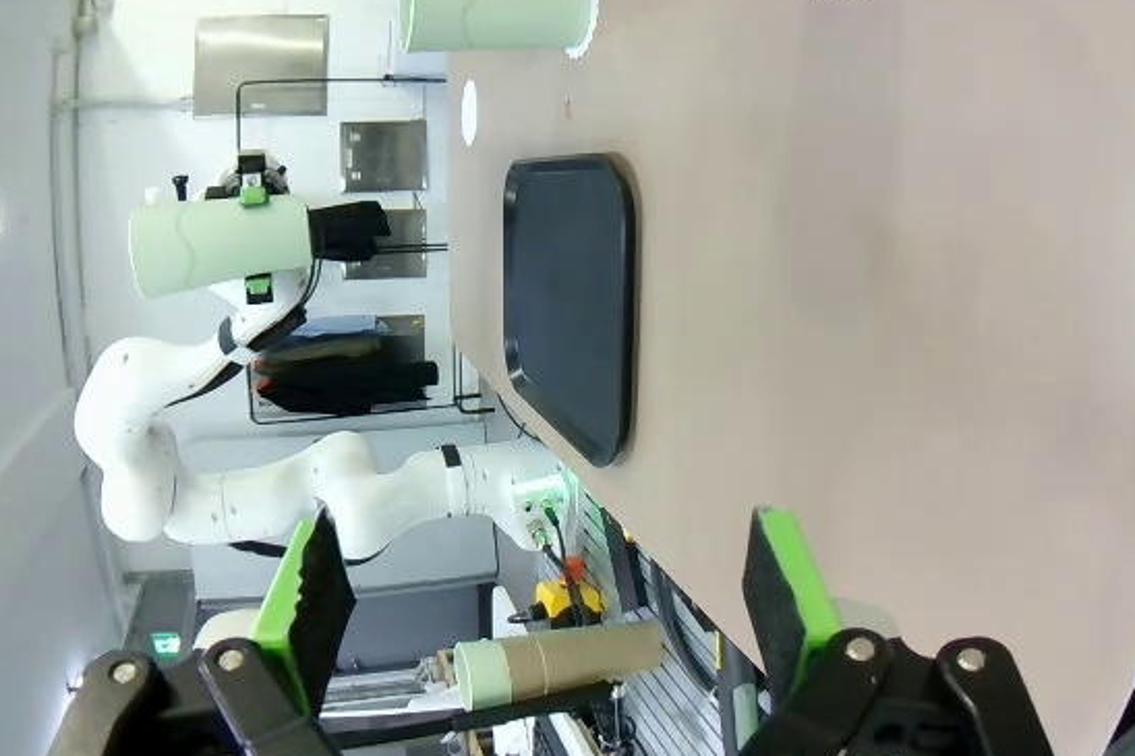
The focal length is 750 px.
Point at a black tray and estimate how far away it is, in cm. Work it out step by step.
Location: (570, 214)
Edge pixels: (569, 158), (569, 440)
Size in pixels = 440 - 158 = 282 px
Actual size ≈ 26.1 cm
Distance from the camera = focal length · actual size / size in pixels = 750 · 26.1 / 282 = 69.4 cm
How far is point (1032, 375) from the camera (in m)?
0.24
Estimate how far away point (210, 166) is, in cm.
408.4
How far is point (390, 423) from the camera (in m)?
4.58
